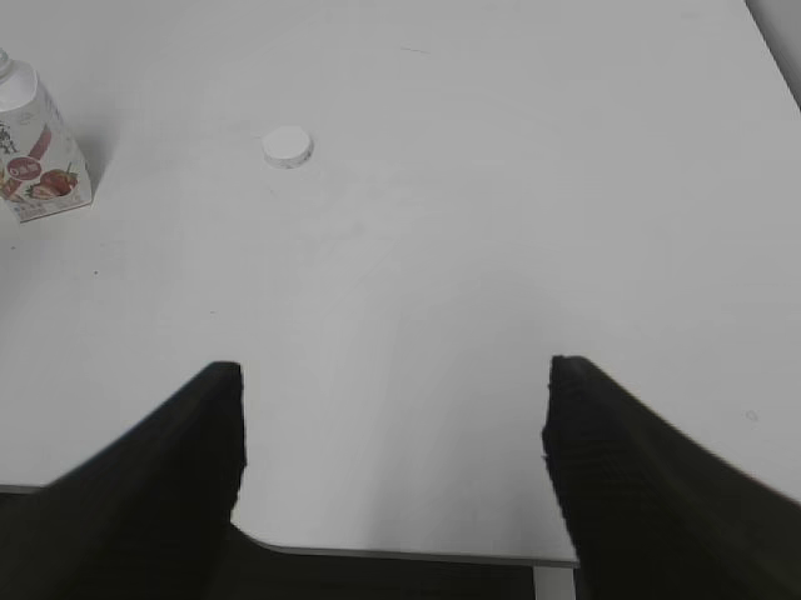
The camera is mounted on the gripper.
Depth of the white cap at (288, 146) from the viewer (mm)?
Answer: 494 mm, roughly.
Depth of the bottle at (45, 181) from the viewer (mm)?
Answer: 421 mm, roughly.
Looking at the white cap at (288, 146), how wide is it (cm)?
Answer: About 3.9 cm across.
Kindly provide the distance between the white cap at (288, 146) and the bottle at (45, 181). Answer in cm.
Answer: Looks like 17.2 cm.
